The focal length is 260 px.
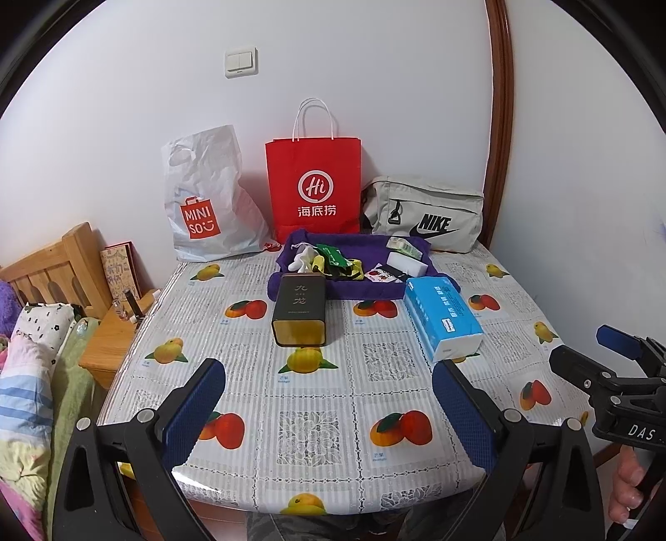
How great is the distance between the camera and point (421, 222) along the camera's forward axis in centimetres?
61.5

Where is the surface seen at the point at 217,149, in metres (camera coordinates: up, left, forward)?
(0.290, 0.232, 0.438)

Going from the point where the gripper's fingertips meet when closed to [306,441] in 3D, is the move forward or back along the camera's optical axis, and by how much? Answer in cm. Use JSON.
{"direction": "forward", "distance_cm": 14.7}

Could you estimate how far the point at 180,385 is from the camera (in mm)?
328

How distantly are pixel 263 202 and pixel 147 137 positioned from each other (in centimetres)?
44.3

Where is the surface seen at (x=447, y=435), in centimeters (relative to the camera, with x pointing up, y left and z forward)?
(-19.4, -15.7, 27.1)

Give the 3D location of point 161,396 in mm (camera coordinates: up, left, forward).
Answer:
(-165, 257, 307)

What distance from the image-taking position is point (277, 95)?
531 mm

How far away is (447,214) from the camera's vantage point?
0.610 metres

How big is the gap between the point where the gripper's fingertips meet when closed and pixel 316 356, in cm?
26.9

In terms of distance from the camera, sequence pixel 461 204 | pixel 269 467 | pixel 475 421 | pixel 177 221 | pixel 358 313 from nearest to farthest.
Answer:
1. pixel 475 421
2. pixel 269 467
3. pixel 358 313
4. pixel 177 221
5. pixel 461 204

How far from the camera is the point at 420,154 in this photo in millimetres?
669

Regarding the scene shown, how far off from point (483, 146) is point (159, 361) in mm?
1062

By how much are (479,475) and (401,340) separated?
25.8 cm

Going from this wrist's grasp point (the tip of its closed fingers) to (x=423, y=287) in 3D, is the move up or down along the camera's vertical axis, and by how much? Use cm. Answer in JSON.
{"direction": "up", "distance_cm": 3.7}

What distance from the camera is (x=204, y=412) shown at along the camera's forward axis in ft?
0.278

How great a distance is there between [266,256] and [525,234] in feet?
2.579

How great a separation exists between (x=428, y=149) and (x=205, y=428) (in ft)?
2.839

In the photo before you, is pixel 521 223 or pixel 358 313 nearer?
pixel 358 313

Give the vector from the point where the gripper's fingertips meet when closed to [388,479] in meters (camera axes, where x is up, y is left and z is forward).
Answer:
(-0.188, -0.070, 0.103)

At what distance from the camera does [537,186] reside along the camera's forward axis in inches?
20.75

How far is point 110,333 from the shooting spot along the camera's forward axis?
61.4 centimetres

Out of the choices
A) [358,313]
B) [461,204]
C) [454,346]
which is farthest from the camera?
[461,204]

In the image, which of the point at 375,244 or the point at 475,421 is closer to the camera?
the point at 475,421

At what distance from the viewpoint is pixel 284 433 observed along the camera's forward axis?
28.5cm

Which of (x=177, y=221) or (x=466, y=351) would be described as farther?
(x=177, y=221)

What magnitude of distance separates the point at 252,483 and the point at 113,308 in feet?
2.905
